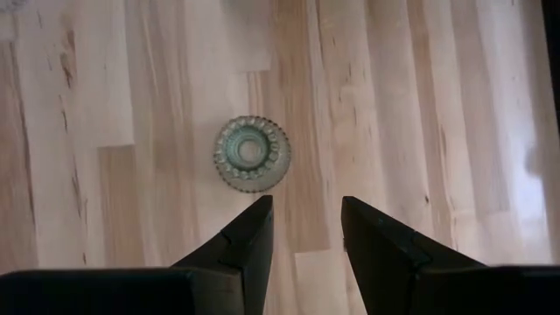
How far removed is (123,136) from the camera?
0.251 m

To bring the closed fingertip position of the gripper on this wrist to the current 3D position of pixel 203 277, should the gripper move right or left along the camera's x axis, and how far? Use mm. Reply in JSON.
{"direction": "left", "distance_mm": 21}

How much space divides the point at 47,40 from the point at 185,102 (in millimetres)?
131

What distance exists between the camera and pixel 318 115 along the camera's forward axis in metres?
0.264

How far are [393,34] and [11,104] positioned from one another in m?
0.350

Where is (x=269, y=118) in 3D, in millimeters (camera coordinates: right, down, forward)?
(-14, -36, 260)

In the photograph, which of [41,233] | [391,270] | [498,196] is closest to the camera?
[391,270]

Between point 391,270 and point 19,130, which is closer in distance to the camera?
point 391,270

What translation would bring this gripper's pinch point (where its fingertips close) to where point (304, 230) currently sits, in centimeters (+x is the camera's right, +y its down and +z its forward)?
(0.6, 4.8, 15.1)

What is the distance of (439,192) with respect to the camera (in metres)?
0.269

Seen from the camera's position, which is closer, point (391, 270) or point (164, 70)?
point (391, 270)

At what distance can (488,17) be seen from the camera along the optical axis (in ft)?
0.916

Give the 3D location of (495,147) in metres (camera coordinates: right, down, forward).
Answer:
(0.205, -0.010, 0.275)

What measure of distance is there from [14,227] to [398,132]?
35.1 centimetres

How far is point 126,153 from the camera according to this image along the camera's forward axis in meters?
0.251

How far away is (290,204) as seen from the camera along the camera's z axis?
260 millimetres

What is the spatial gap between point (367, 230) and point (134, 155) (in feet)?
0.769

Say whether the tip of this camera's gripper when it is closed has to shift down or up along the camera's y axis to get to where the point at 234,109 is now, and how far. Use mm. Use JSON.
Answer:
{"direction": "up", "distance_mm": 62}

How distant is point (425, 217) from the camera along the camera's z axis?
10.54 inches

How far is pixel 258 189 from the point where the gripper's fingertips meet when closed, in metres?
0.151

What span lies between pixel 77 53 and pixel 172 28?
86 mm

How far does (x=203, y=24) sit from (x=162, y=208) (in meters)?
0.171

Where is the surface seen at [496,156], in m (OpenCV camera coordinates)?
(0.206, -0.002, 0.275)

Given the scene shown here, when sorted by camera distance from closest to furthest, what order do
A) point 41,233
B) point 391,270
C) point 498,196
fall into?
1. point 391,270
2. point 41,233
3. point 498,196

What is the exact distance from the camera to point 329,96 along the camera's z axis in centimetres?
26.5

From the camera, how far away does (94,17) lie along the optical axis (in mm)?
252
